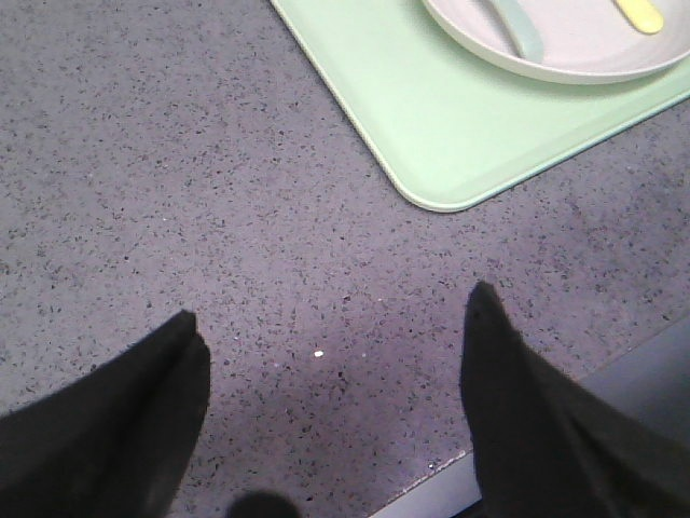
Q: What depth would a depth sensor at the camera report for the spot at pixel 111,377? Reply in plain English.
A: From the viewpoint of this photo, the spot at pixel 111,377 is 83 millimetres away.
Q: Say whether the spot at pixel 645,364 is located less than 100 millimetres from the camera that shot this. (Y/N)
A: N
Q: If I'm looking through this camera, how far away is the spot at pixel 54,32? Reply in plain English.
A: By my estimate, the spot at pixel 54,32 is 380 millimetres from the camera.
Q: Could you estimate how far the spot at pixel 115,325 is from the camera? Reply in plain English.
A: The spot at pixel 115,325 lies at roughly 287 millimetres from the camera.
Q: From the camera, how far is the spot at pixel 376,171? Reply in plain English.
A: The distance between the camera and the spot at pixel 376,171 comes out to 335 millimetres.
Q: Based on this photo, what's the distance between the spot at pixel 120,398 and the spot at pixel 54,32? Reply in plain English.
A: The distance from the spot at pixel 120,398 to the spot at pixel 54,32 is 387 millimetres.
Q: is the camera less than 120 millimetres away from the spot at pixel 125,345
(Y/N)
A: N
